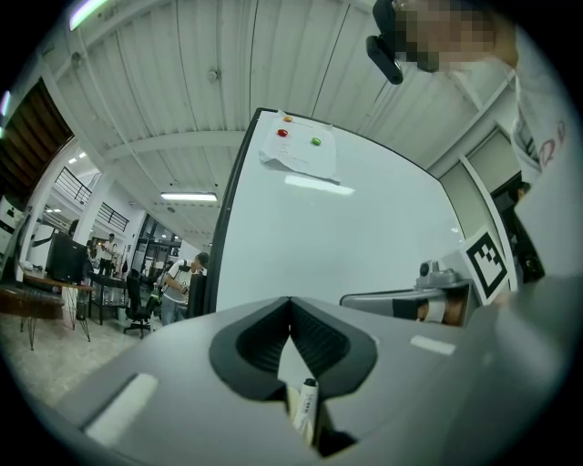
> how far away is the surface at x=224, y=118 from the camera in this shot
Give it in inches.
Around 45.8 inches.
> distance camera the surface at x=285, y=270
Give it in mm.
Close to 198 millimeters.
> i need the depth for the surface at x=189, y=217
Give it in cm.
Estimated at 276.5 centimeters.
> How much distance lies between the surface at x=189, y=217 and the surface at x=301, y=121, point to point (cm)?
338.8 centimeters
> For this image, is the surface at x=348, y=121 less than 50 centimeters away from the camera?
no
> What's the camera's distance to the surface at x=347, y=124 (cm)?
The surface at x=347, y=124 sits about 123.6 centimeters away.
